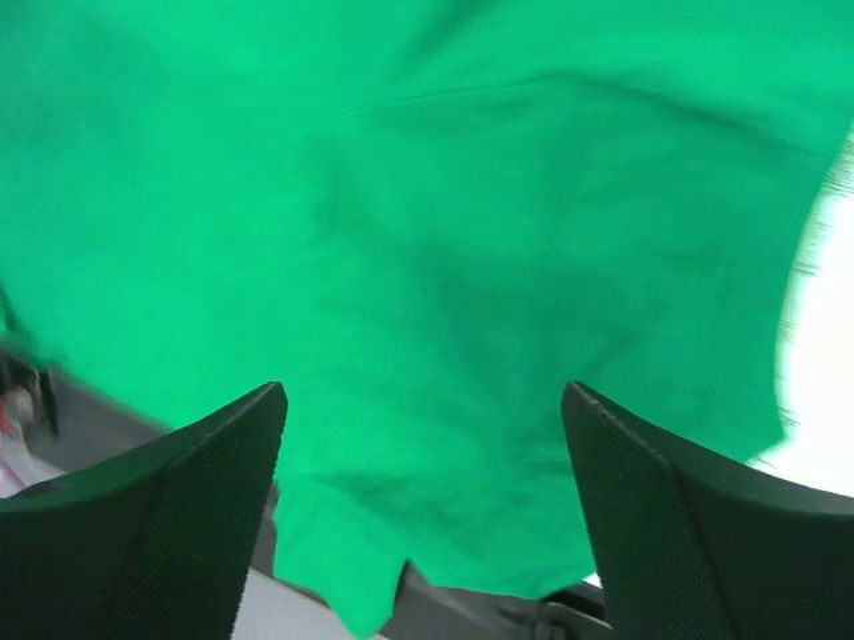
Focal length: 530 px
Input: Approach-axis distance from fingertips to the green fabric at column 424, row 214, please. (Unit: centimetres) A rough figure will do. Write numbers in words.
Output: ten centimetres
